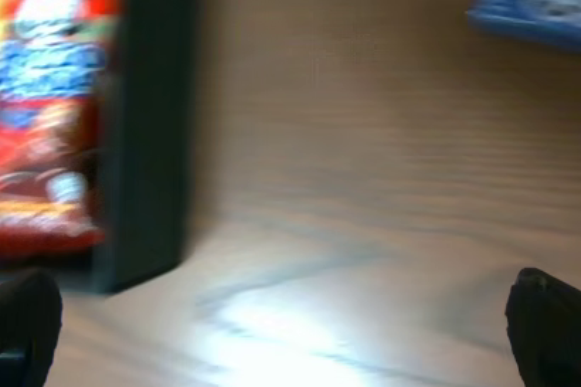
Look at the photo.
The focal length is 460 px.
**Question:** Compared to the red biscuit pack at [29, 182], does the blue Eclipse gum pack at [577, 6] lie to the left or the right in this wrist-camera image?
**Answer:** right

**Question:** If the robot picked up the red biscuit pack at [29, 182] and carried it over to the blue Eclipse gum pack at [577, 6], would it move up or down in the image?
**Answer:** up

